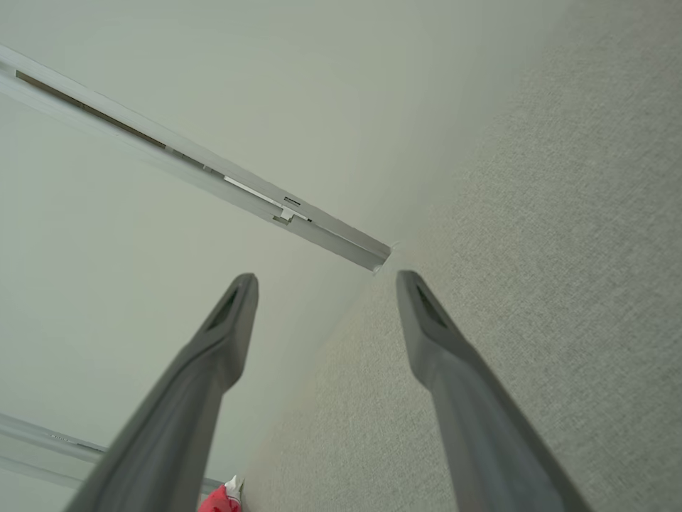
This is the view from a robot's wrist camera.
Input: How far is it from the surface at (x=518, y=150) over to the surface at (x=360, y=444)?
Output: 30.5 cm
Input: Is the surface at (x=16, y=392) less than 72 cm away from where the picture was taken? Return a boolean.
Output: False
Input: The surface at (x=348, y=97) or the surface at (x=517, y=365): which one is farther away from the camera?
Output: The surface at (x=348, y=97)
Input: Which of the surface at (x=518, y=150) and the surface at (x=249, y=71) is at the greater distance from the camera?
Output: The surface at (x=249, y=71)
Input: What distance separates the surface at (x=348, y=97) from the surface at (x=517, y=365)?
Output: 56.5 cm
